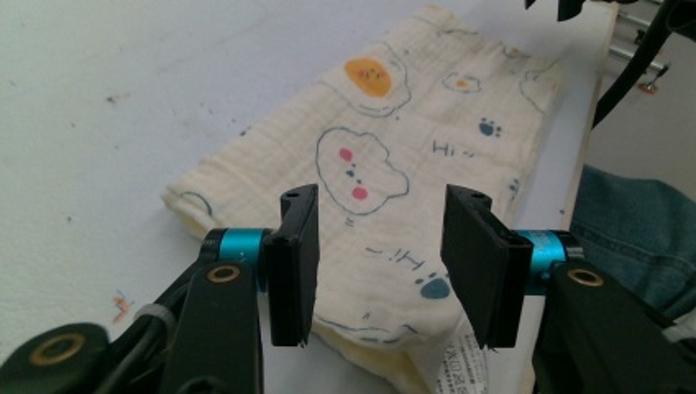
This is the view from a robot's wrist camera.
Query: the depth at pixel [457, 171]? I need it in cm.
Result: around 21.4 cm
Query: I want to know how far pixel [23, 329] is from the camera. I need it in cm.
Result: around 12.8 cm
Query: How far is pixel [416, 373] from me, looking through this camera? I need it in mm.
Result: around 130 mm
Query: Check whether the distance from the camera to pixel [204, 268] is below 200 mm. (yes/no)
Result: yes
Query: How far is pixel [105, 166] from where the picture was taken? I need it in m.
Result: around 0.180 m
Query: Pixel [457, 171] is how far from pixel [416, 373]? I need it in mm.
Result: around 123 mm
